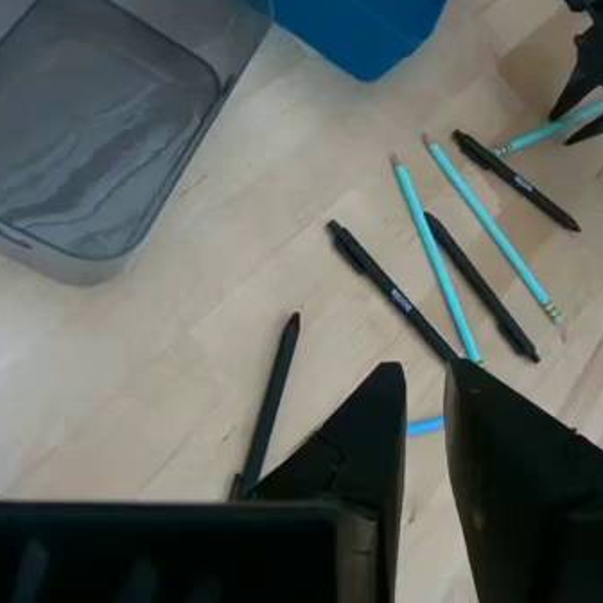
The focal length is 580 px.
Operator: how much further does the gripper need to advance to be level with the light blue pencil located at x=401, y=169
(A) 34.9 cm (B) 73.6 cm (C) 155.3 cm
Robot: (A) 34.9 cm
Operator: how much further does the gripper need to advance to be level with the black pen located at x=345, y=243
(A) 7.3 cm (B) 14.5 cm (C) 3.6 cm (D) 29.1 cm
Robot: (D) 29.1 cm
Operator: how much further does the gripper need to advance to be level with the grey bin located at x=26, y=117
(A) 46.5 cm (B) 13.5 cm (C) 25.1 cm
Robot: (C) 25.1 cm
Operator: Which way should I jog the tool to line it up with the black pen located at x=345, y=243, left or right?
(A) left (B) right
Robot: (A) left
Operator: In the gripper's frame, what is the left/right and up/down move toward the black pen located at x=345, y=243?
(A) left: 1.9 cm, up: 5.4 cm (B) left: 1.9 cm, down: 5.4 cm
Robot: (B) left: 1.9 cm, down: 5.4 cm
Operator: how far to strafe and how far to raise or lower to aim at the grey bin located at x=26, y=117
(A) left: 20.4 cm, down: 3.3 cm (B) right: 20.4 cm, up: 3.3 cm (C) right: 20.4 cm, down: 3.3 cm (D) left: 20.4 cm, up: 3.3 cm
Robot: (D) left: 20.4 cm, up: 3.3 cm
